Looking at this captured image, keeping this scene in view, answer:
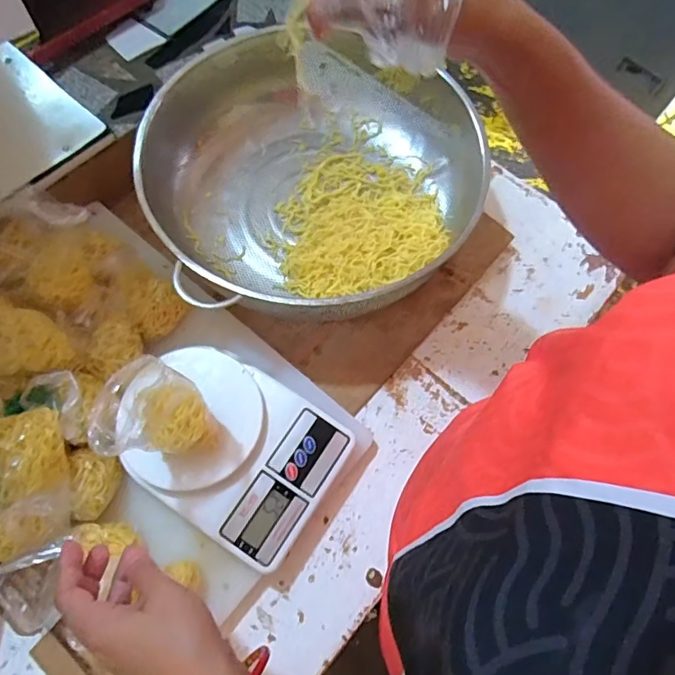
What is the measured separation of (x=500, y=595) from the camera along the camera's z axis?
7.69 inches

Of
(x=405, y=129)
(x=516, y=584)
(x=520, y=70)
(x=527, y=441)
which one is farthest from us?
(x=405, y=129)

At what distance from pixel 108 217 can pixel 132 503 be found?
33.7 centimetres

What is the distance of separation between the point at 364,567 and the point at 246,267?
353 millimetres

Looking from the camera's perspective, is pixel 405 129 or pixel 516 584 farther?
pixel 405 129

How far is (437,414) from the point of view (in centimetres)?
55.7

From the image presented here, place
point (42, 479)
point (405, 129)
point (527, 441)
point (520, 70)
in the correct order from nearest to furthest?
point (527, 441) < point (520, 70) < point (42, 479) < point (405, 129)

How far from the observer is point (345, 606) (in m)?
0.488

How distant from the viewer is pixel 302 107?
0.684 metres

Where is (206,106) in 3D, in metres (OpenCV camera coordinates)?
(-0.158, -0.277, 0.611)

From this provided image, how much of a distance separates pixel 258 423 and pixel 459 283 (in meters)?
0.290

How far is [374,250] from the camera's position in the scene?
596 millimetres

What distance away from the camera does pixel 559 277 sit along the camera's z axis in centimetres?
62.5

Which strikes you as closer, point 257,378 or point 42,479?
point 42,479

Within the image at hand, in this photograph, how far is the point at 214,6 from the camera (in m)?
1.928

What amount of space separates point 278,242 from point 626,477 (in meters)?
0.493

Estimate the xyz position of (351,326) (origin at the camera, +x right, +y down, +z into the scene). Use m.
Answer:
(0.015, -0.013, 0.583)

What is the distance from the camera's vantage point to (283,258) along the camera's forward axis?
2.003 ft

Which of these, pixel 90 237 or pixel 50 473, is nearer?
pixel 50 473

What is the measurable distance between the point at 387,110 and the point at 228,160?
22.0 cm

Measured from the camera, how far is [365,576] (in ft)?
1.631

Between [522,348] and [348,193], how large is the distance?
0.285 metres

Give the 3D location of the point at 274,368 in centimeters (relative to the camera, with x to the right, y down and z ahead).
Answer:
(-6.7, 3.3, 54.1)
